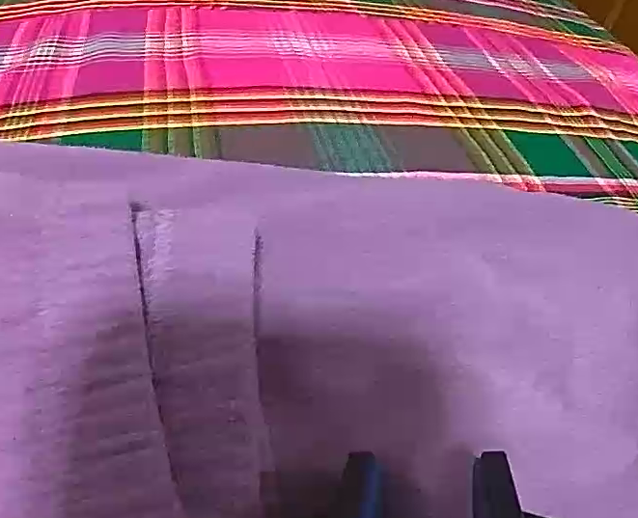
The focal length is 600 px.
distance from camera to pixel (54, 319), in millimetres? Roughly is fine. 130
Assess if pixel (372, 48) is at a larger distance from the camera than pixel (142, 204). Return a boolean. true
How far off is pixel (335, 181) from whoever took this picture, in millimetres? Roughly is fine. 191
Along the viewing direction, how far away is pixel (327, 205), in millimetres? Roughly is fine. 183
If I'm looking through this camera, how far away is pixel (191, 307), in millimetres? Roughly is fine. 138
